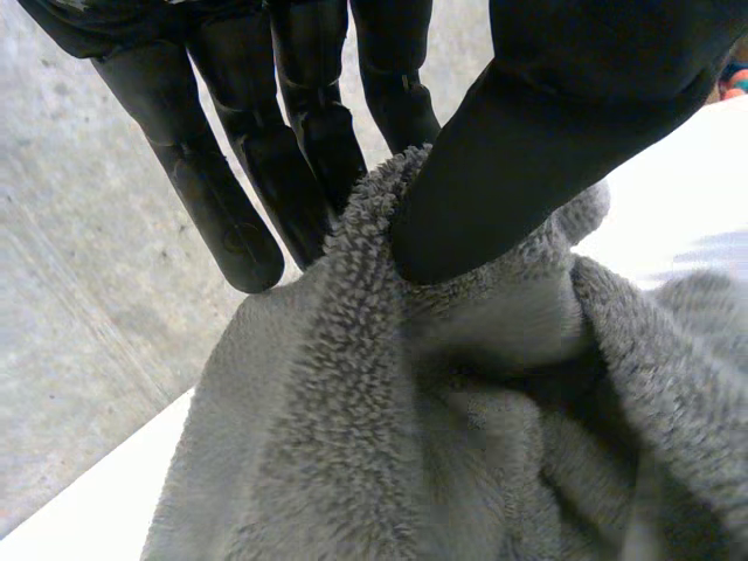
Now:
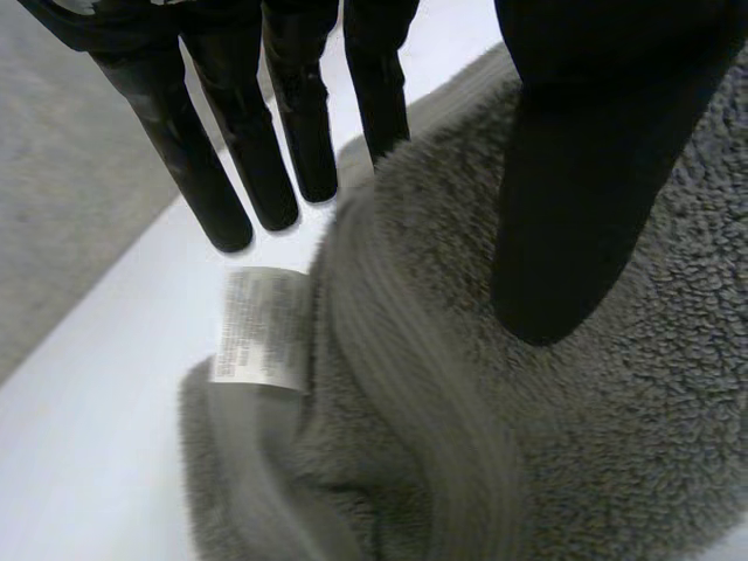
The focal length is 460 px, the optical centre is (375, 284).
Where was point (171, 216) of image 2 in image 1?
[84, 489]
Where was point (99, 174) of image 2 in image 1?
[15, 433]
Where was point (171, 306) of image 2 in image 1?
out of view
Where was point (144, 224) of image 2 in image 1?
[53, 492]
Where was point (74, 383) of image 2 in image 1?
out of view
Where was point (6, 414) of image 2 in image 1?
out of view
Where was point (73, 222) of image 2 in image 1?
out of view
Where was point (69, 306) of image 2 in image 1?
out of view
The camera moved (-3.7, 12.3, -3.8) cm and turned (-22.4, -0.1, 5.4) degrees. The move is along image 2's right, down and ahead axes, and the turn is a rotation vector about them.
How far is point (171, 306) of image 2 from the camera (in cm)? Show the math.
Same point in image 1: out of view, so can't triangulate
Depth ≈ 38.6 cm
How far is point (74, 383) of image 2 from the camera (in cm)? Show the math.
Same point in image 1: out of view, so can't triangulate
Depth ≈ 39.7 cm
